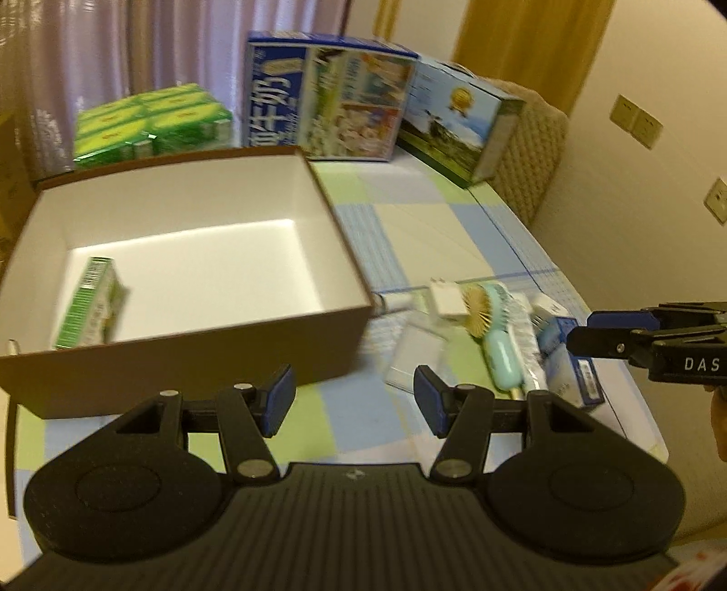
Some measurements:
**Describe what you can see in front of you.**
Beyond your black gripper fingers is a table with a checkered cover, holding a large open box with a small green and white carton inside, a group of small items to its right, and several printed cartons behind it.

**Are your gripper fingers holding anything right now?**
No, they're empty.

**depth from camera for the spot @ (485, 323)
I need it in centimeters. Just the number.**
36.5

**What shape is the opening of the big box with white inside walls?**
The opening is roughly rectangular.

